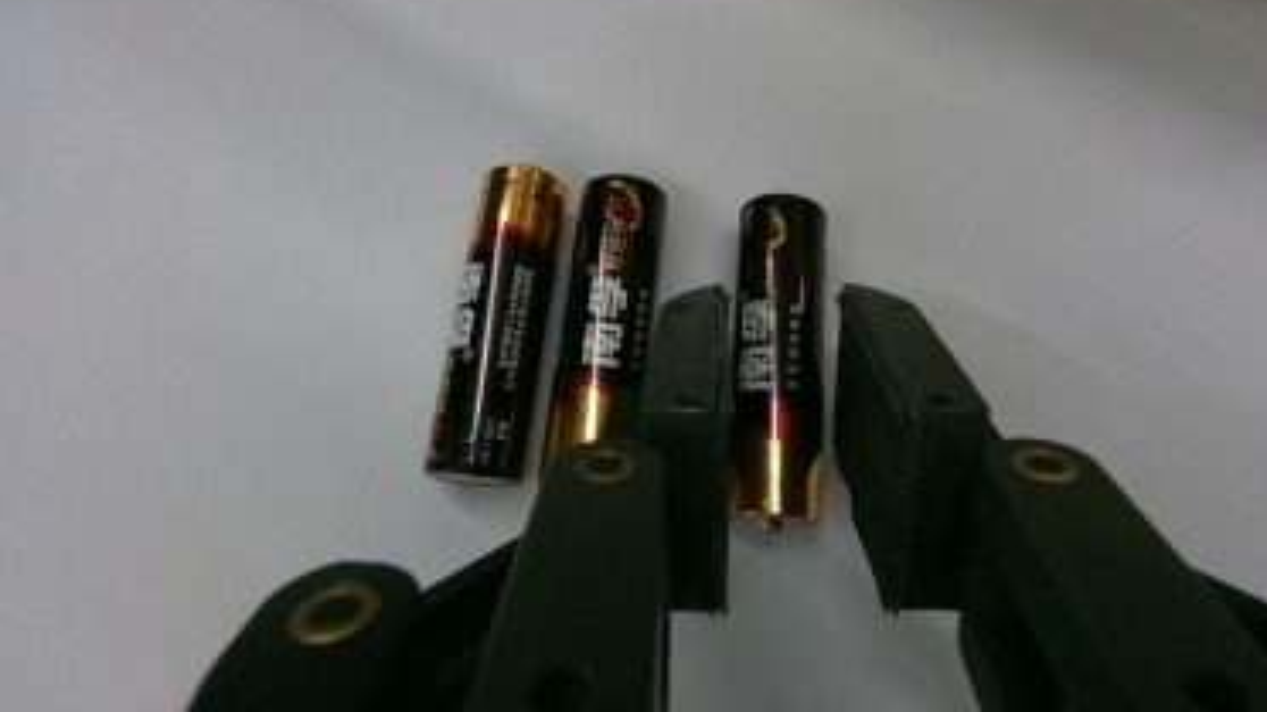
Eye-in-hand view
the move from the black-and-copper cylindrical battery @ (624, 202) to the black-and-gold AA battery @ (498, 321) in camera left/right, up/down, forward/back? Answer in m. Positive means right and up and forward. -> [-0.018, -0.018, -0.006]
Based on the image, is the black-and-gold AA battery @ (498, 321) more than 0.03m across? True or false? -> false
